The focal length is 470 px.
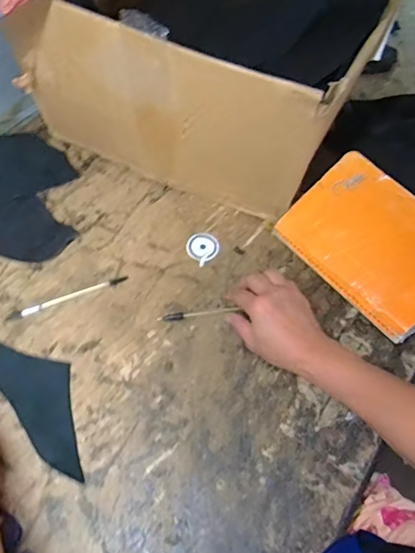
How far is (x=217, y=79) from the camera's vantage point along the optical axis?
0.43m

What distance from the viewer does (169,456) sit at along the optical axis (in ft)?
1.57

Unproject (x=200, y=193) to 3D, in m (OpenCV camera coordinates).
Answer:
(-0.009, -0.111, 0.624)

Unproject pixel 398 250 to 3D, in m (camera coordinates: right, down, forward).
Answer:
(0.221, -0.031, 0.540)

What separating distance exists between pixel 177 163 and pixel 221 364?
9.83 inches

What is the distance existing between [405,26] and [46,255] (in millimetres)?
733

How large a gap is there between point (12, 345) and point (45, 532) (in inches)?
7.41

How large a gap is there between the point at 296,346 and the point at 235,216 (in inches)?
8.42

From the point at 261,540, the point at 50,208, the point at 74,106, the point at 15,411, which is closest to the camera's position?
the point at 261,540

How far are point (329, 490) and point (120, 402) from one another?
0.22 m

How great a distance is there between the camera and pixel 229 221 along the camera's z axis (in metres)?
0.62

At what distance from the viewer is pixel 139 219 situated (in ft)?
2.00

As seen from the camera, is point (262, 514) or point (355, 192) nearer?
point (262, 514)

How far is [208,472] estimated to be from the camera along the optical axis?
1.543 ft

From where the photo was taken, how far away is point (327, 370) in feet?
1.52

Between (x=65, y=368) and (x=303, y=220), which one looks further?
(x=303, y=220)

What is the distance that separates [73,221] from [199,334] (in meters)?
0.22

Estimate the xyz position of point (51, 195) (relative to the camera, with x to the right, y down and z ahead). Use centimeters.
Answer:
(-20.4, -10.7, 62.7)

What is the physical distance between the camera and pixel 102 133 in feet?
1.96

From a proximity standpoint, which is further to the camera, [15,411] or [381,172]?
[381,172]

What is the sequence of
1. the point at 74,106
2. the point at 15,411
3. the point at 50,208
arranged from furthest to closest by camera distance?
the point at 50,208
the point at 74,106
the point at 15,411

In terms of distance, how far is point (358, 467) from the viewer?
1.560 feet

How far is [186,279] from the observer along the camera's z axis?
0.57 metres
